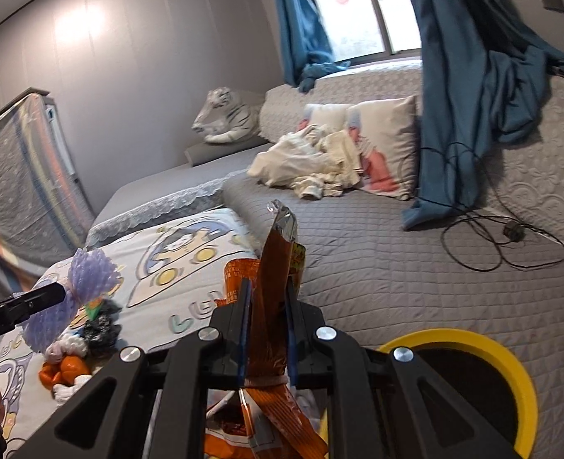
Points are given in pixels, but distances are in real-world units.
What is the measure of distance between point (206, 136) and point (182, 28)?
116.1 cm

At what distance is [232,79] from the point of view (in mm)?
2125

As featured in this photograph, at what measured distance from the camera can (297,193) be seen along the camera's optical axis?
1006mm

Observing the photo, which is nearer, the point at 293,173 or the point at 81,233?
the point at 293,173

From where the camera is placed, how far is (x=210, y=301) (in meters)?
0.380

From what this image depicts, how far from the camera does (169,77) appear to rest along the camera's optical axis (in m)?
1.882

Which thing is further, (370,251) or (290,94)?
(290,94)

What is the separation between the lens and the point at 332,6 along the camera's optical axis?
4.540 feet

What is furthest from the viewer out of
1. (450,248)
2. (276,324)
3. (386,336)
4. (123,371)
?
(450,248)

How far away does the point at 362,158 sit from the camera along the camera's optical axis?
932 mm

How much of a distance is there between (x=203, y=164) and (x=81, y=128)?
130.4 centimetres

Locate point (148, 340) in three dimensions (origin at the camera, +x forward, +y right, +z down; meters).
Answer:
(0.320, -0.198, 0.170)

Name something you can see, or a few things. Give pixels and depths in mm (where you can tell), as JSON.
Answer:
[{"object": "orange snack bag", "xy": [277, 256], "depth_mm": 102}, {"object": "grey quilted bed", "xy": [412, 265], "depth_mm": 530}, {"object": "black cable", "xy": [495, 241]}]

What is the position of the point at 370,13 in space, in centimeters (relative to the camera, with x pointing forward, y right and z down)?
(115.9, 62.5, -142.0)

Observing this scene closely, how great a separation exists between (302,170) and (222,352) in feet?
3.263

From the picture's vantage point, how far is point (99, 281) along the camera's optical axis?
18.8 centimetres

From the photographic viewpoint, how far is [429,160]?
73.8cm

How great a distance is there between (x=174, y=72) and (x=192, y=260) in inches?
86.76
